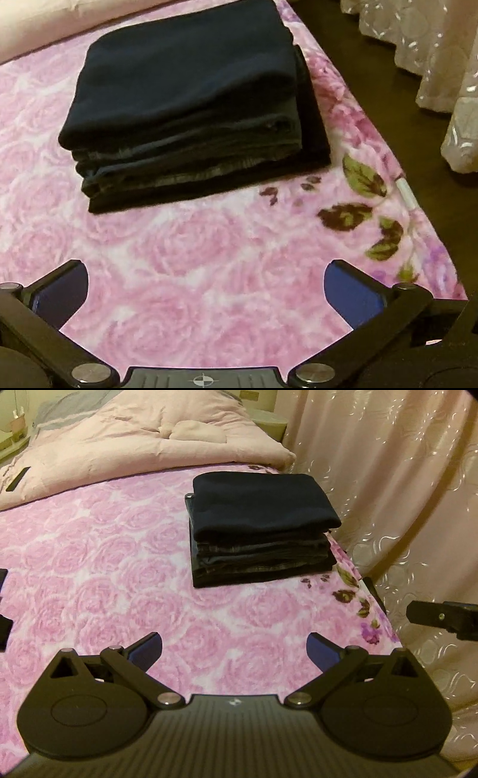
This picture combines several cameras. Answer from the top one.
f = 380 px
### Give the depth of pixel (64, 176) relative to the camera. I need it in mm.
Roughly 583 mm.

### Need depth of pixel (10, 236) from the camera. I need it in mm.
Looks like 529 mm.

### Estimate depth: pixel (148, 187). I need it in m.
About 0.506 m from the camera.

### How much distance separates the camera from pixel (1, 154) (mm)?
That's 642 mm.

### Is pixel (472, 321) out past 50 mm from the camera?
Yep.

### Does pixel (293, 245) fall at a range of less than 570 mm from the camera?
Yep.

